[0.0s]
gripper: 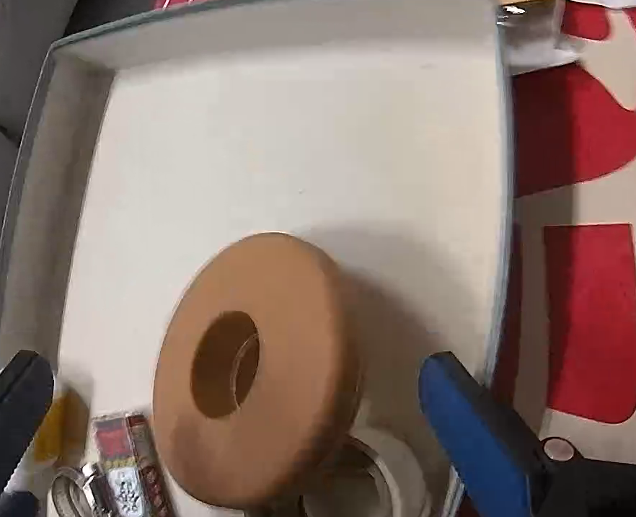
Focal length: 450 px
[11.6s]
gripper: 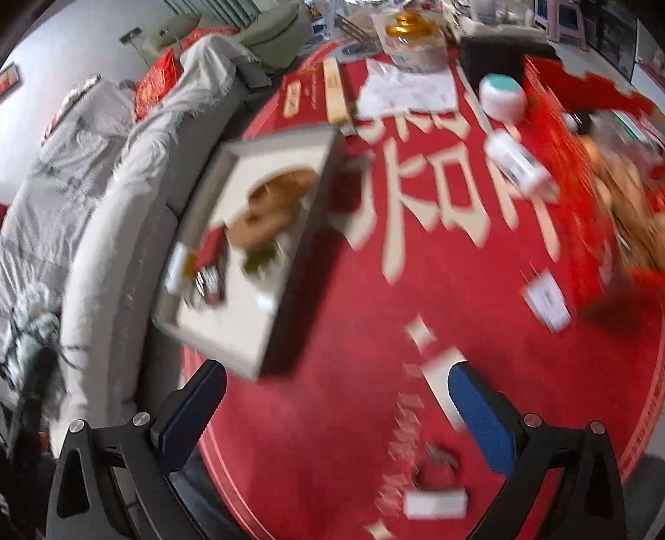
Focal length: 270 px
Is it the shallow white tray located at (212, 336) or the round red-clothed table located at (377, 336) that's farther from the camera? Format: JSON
{"answer": "shallow white tray"}
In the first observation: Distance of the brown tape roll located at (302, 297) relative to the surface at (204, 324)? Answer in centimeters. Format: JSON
{"answer_cm": 3.6}
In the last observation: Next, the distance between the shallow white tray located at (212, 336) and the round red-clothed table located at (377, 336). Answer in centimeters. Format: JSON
{"answer_cm": 19.8}
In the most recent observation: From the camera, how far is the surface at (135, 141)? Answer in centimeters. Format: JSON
{"answer_cm": 83.2}
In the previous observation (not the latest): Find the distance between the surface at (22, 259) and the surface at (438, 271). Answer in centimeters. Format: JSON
{"answer_cm": 18.9}
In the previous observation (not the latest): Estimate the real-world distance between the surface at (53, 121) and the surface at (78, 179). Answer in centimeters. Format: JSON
{"answer_cm": 3.5}
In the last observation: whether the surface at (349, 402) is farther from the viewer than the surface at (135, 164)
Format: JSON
{"answer": false}
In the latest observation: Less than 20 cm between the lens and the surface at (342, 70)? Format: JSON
{"answer": false}
